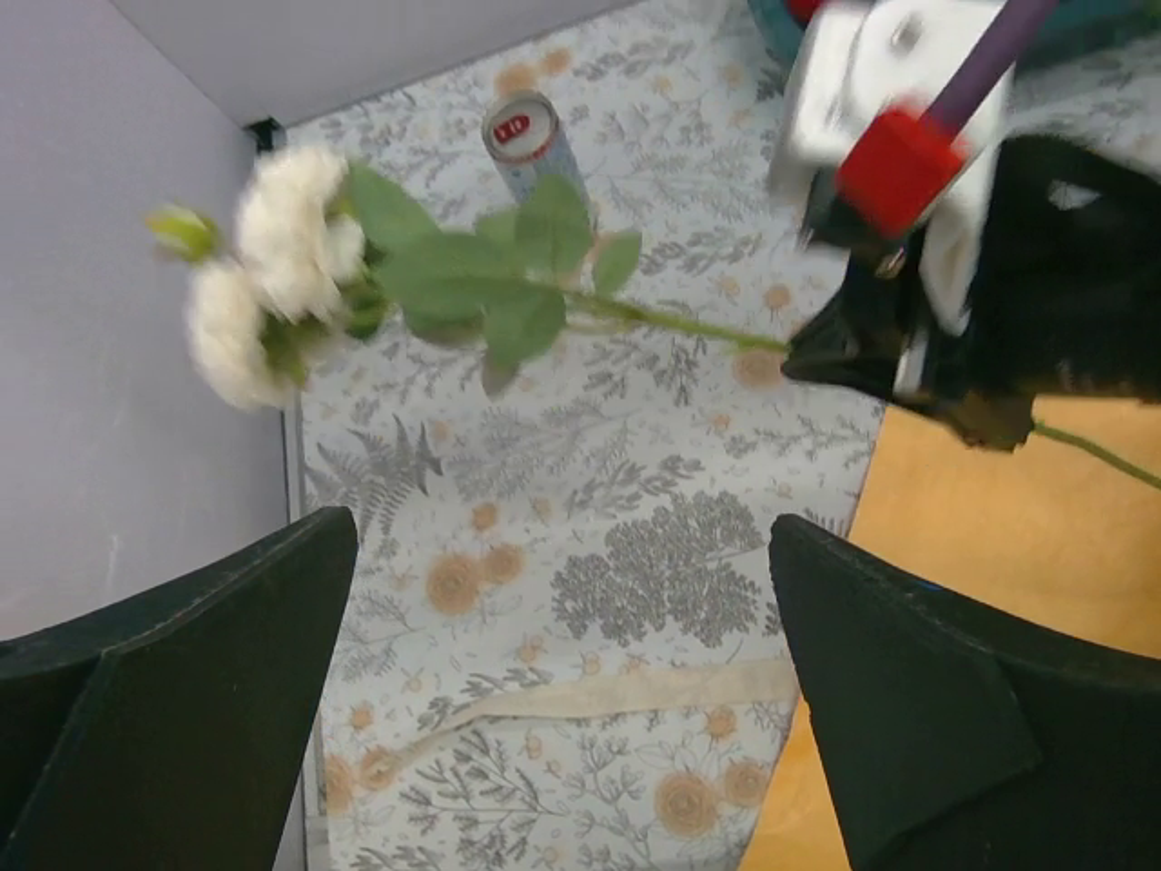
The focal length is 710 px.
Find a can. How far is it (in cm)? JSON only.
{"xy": [526, 140], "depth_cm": 46.3}
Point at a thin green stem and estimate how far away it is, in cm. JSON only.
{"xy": [1094, 449], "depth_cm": 44.6}
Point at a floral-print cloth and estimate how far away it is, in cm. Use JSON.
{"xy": [566, 530], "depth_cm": 52.4}
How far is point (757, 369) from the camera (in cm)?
52.0
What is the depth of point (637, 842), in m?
0.457
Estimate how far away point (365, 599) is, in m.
0.550
